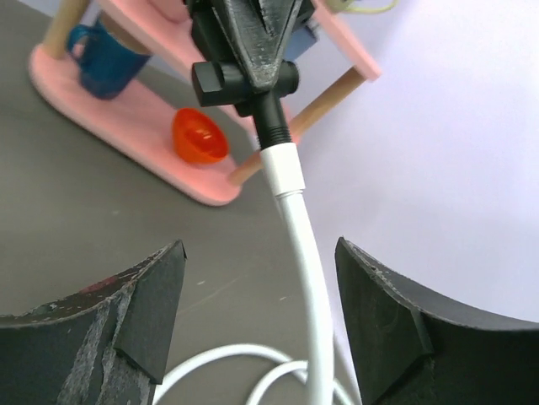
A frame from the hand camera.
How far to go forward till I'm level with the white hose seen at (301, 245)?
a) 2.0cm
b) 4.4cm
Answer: a
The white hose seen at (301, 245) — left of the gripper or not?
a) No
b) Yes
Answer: a
